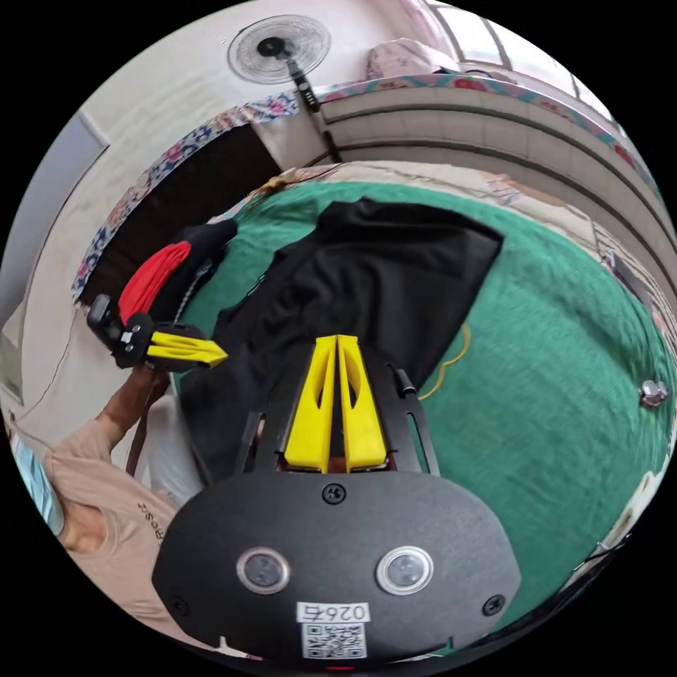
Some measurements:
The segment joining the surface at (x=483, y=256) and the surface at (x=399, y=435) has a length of 12.4 in.
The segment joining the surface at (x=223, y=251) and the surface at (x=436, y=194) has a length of 27.5 in.
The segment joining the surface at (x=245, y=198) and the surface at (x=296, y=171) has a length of 14.0 in.
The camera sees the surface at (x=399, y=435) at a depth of 2.6 in.
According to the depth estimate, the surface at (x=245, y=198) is 32.7 in from the camera.
